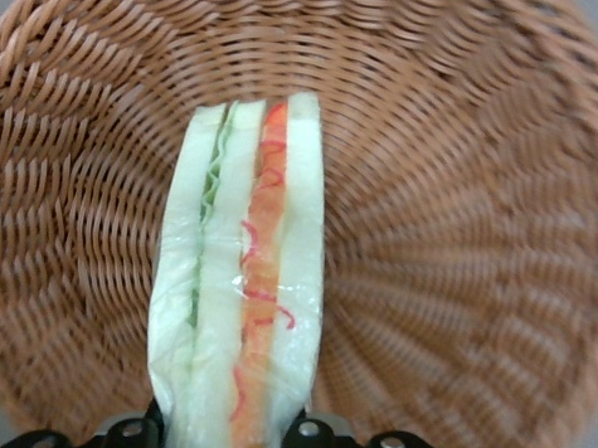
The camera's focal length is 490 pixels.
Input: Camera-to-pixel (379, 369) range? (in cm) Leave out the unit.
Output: 25.8
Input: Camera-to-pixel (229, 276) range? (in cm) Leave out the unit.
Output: 13.9
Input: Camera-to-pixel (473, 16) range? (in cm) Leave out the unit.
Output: 18.7
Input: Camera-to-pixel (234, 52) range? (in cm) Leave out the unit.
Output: 22.6
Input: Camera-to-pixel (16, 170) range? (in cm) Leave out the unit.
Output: 21.4
